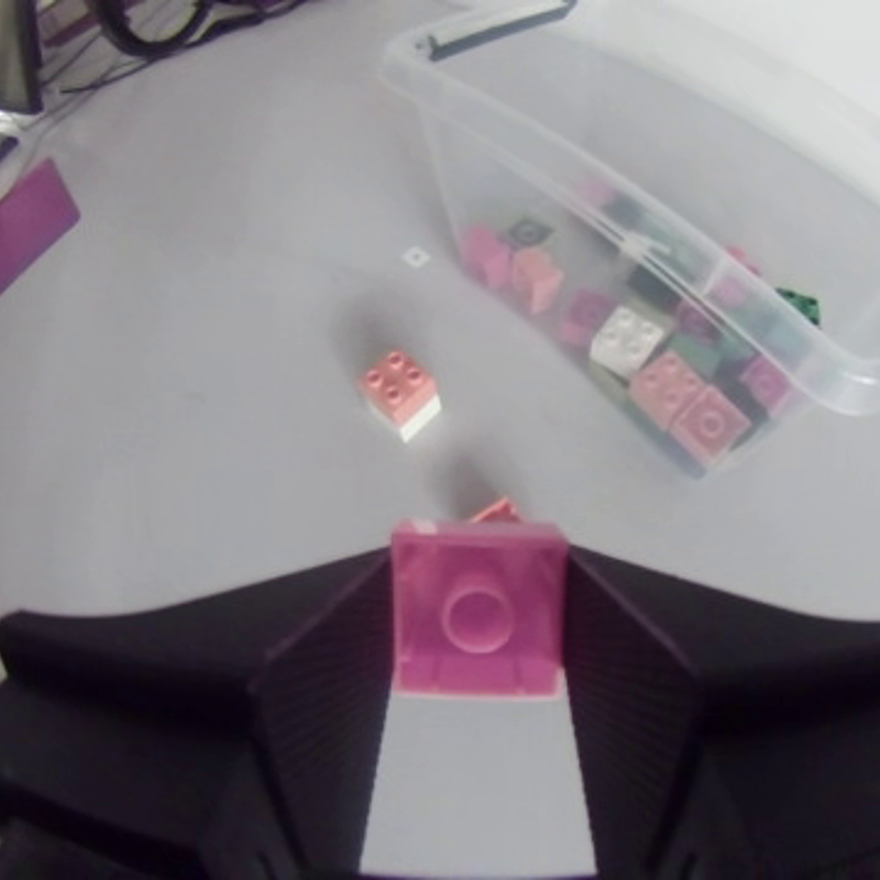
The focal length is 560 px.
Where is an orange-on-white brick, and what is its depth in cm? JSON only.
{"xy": [399, 389], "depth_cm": 30.6}
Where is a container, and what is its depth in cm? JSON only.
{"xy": [707, 123], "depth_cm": 30.1}
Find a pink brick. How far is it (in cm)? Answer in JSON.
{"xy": [477, 609], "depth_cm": 9.6}
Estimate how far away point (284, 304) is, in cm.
38.9
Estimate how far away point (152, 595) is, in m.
0.291
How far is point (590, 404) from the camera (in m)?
0.343
